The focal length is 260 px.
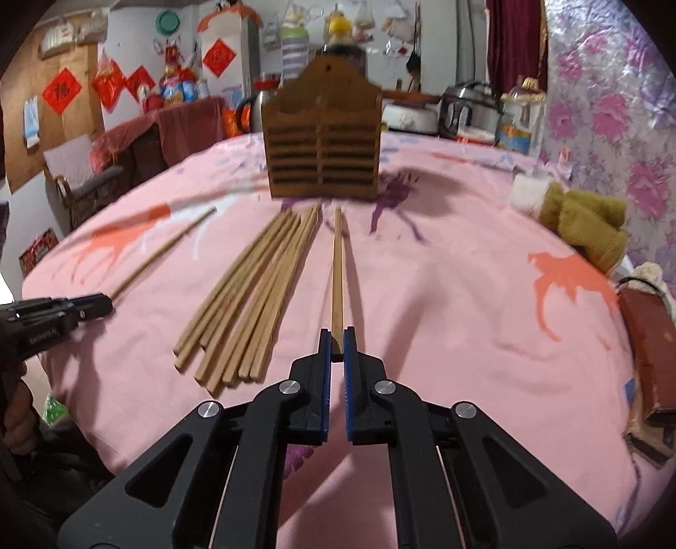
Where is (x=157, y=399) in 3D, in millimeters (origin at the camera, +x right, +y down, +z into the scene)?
(-112, 80, 117)

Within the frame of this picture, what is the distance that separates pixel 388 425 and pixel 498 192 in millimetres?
423

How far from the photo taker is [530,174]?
1.323ft

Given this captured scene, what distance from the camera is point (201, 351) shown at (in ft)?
0.492

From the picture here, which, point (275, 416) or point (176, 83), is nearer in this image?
point (275, 416)

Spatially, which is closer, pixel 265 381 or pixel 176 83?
pixel 265 381

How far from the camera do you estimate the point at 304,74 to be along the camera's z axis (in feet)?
0.903

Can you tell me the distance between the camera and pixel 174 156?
1.425 metres

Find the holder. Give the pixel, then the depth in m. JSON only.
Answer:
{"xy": [323, 144], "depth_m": 0.283}

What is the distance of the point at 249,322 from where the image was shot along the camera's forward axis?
16.8cm

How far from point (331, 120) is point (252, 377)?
269 mm

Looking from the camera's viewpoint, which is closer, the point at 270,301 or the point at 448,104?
the point at 270,301

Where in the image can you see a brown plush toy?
(587,224)

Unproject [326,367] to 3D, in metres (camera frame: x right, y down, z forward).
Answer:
(-0.004, 0.036, 0.092)

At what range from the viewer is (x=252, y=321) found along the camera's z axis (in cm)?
16.9

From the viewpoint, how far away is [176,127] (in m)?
1.344

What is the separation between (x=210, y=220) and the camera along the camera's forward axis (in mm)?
297

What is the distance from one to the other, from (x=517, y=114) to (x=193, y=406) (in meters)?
0.968

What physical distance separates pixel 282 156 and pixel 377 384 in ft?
0.972
